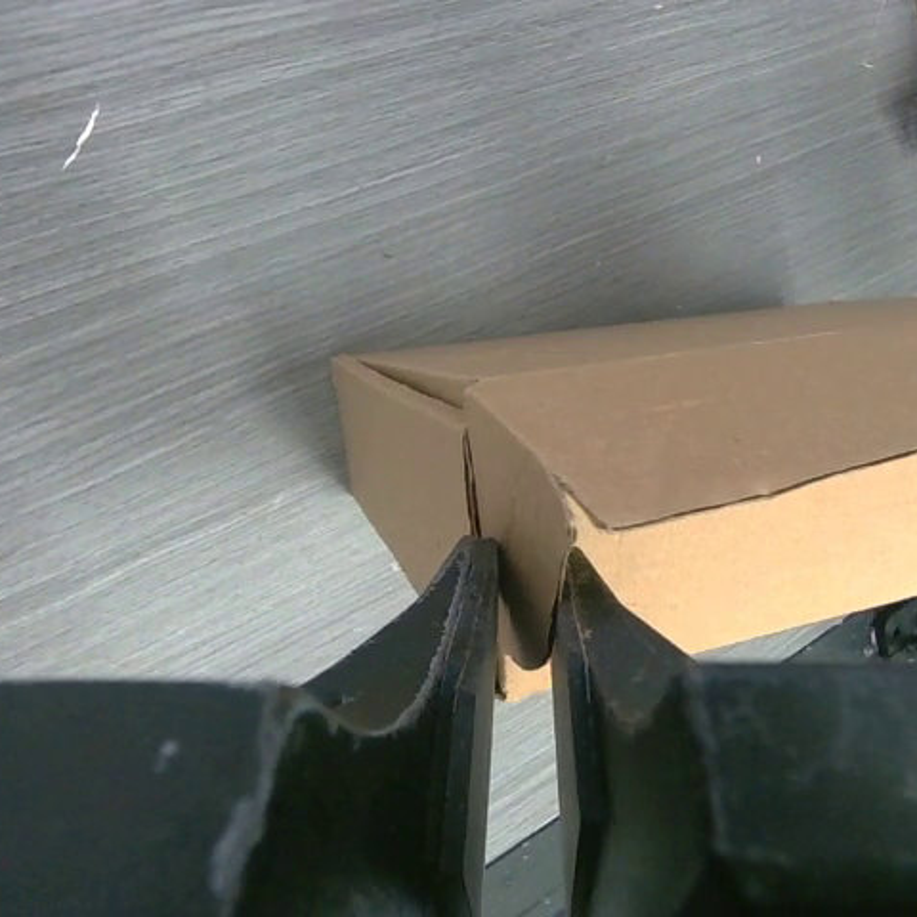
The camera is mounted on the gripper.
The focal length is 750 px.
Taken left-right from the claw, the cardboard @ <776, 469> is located 5cm to the right.
